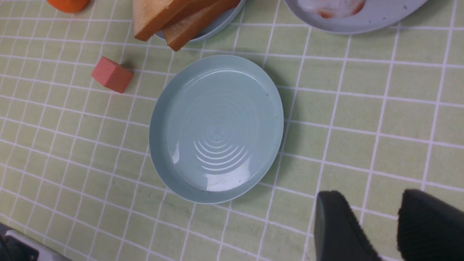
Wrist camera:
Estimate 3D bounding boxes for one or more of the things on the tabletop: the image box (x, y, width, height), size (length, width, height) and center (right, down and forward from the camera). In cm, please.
1. red block: [91, 57, 42, 37], [3.9, 3.7, 3.5], [-17.6, -8.2, 49.6] cm

